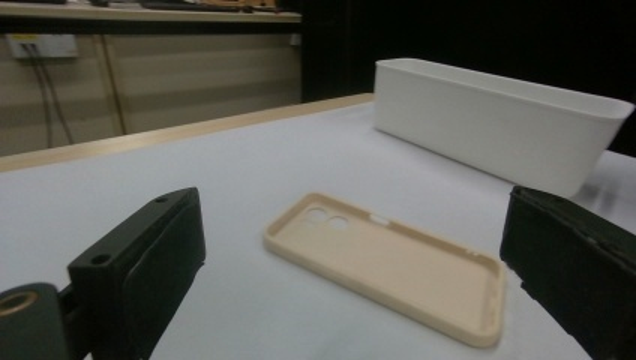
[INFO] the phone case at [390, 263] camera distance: 24.3 centimeters
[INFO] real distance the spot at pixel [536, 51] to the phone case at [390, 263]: 93.0 centimeters
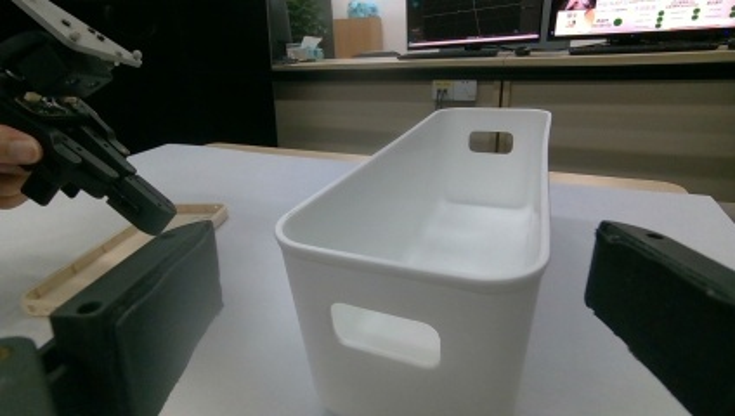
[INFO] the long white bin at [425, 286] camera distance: 11.9 centimeters
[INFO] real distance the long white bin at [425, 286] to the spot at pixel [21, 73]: 27.2 centimeters
